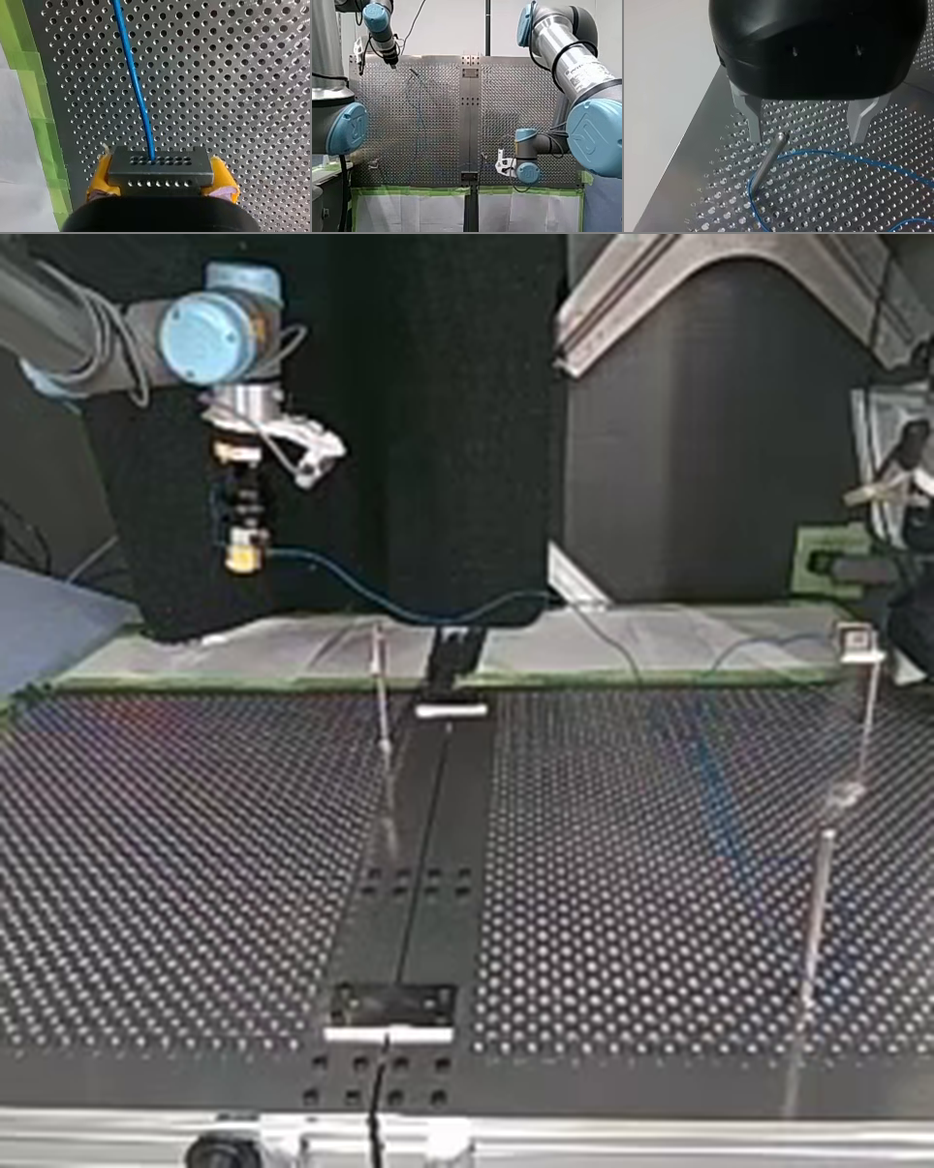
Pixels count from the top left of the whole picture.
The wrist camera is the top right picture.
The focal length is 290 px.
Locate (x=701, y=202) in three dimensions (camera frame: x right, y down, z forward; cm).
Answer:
(-9.6, 10.8, 36.7)

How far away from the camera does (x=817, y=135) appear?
0.47m

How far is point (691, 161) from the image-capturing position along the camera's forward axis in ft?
1.29

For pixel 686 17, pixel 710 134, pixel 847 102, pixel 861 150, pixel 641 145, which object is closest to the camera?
pixel 641 145

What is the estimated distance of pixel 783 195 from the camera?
0.40 metres

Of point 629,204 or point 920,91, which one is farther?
point 920,91

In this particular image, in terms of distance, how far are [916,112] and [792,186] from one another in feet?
1.00

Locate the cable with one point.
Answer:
(866, 161)

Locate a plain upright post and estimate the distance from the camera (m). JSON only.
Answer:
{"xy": [766, 163], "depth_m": 0.306}

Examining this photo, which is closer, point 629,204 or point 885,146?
point 629,204

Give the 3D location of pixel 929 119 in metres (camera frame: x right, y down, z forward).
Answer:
(0.287, 0.007, 0.558)

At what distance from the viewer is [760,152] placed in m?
0.43

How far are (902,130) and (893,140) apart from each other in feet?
0.11

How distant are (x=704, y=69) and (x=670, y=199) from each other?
9.05 inches

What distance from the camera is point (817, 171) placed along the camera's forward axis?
17.11 inches

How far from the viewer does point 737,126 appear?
0.44 meters

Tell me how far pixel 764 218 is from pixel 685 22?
0.38 metres

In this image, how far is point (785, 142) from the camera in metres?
0.27

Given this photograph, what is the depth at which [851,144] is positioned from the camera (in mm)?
480
